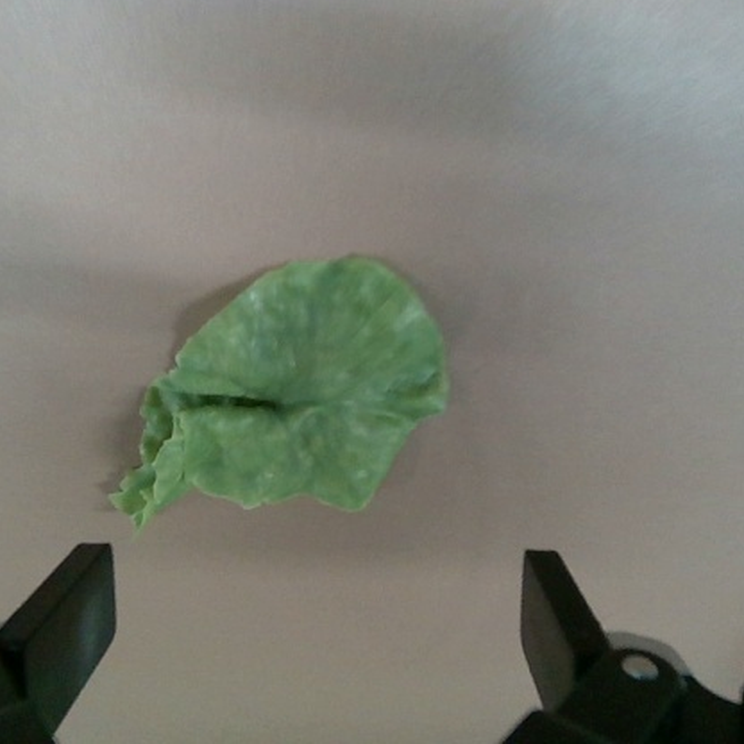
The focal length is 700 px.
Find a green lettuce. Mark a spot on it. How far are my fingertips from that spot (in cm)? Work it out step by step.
Where the fingertips would meet: pixel (319, 584), depth ≈ 16.4 cm
Green lettuce: pixel (295, 396), depth ≈ 28.4 cm
Forward = object depth − fingertip depth = 28.4 − 16.4 = 12.0 cm
Right of the fingertips ≈ -1.7 cm
Down from the fingertips ≈ -3.2 cm
Distance = √(forward² + right² + down²) = √(12.0² + (-1.7)² + (-3.2)²) = 12.5 cm
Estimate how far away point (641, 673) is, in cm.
10.4
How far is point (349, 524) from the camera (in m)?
0.325
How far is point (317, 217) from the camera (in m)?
0.258
